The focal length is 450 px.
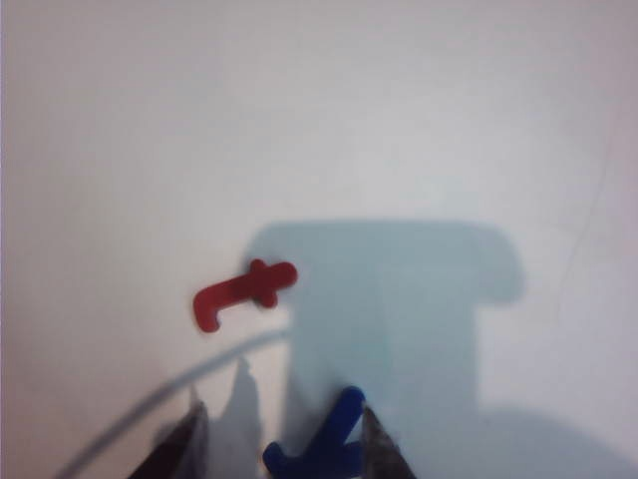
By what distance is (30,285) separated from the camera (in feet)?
0.460

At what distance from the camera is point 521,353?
132mm

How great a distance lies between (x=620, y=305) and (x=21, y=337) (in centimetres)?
17.9

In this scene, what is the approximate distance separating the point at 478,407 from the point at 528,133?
87 millimetres

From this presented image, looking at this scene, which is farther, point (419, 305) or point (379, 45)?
point (379, 45)

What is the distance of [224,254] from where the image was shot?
0.462 feet

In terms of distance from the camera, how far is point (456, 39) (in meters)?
0.156

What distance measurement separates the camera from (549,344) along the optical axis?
5.21 inches

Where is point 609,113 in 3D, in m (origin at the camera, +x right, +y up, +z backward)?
(0.093, 0.041, -0.148)

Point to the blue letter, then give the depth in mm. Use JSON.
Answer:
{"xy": [316, 444], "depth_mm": 125}

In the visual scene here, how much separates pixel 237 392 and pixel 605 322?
10.9 cm

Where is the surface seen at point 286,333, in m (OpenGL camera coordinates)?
(-0.011, -0.029, -0.135)

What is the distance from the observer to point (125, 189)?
0.147 metres

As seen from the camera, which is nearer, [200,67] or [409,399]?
[409,399]

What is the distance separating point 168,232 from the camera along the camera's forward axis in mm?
143

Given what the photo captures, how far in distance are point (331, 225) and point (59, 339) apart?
89 millimetres

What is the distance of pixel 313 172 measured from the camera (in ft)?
0.480
